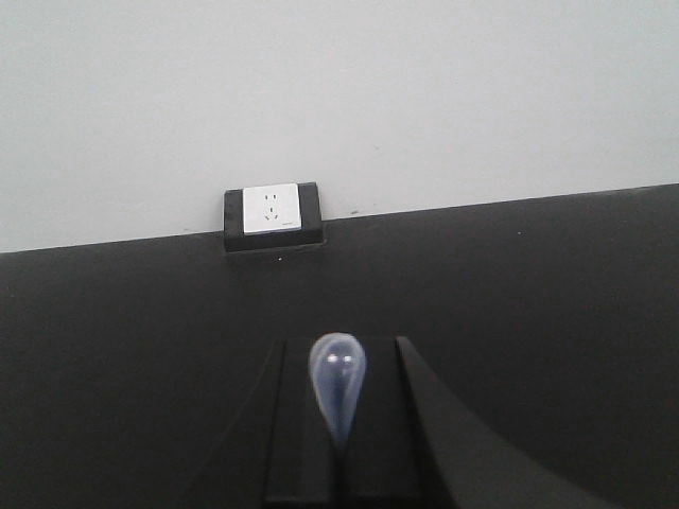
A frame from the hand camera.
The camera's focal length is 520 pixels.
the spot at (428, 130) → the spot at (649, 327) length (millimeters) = 419
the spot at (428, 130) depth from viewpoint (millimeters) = 809
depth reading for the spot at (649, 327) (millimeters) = 523
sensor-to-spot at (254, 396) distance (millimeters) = 100
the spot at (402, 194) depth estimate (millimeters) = 850
